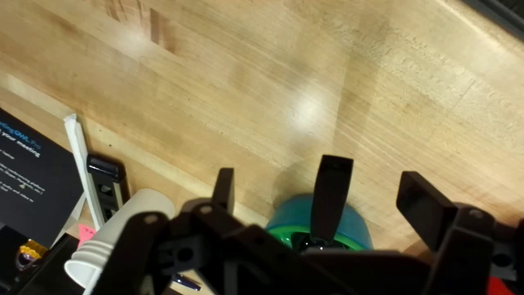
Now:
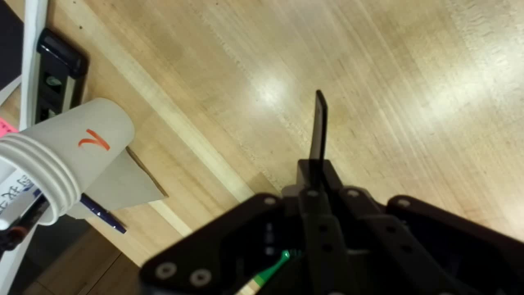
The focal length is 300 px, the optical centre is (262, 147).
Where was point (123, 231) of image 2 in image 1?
[199, 288]
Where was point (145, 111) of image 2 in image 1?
[175, 188]
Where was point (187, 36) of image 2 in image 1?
[180, 127]
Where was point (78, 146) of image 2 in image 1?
hidden
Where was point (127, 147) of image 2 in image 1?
hidden
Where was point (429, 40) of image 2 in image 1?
[349, 71]
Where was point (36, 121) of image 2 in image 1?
[105, 220]
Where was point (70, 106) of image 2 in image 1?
[123, 202]
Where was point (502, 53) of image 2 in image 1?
[410, 59]
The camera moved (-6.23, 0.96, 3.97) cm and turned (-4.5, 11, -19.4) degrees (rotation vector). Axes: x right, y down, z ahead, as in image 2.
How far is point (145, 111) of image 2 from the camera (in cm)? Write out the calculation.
Same point in image 1: (175, 188)
Lens distortion: small
Without the rotation = (175, 188) rotated by (4.5, -11, 19.4) degrees = (104, 123)
Parallax in x = 104 - 145 = -41 px
Pixels from centre = 104 - 262 = -158 px
Depth = (focal length * move right - pixels from centre * move ahead) / parallax = (300 * (-6.23) - (-158) * 3.97) / (-41) = (-1869 - (-627.26)) / (-41) = -1241.74 / (-41) = 30.3 cm
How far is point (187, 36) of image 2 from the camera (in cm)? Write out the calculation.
Same point in image 1: (180, 127)
Lens distortion: small
Without the rotation = (180, 127) rotated by (4.5, -11, 19.4) degrees = (130, 63)
Parallax in x = 130 - 187 = -57 px
Pixels from centre = 130 - 262 = -132 px
Depth = (focal length * move right - pixels from centre * move ahead) / parallax = (300 * (-6.23) - (-132) * 3.97) / (-57) = (-1869 - (-524.04)) / (-57) = -1344.96 / (-57) = 23.6 cm
